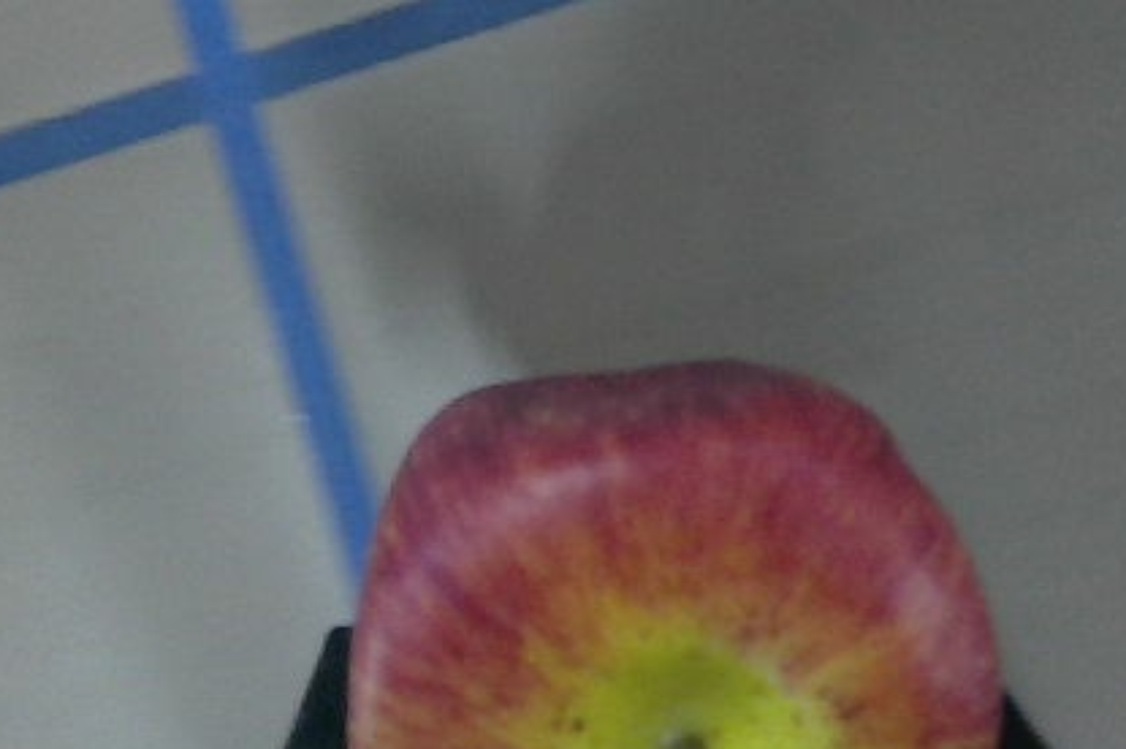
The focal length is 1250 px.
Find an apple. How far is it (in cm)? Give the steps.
Pixel: (674, 625)
Edges: (359, 614), (986, 614)
Apparent span = 986 - 359 = 627 px
Actual span ~ 7.4 cm
Distance from the camera = focal length * actual span / apparent span = 1250 * 7.4 / 627 = 14.8 cm
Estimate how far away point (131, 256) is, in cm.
24.0
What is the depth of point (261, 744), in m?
0.252
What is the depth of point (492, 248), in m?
0.241
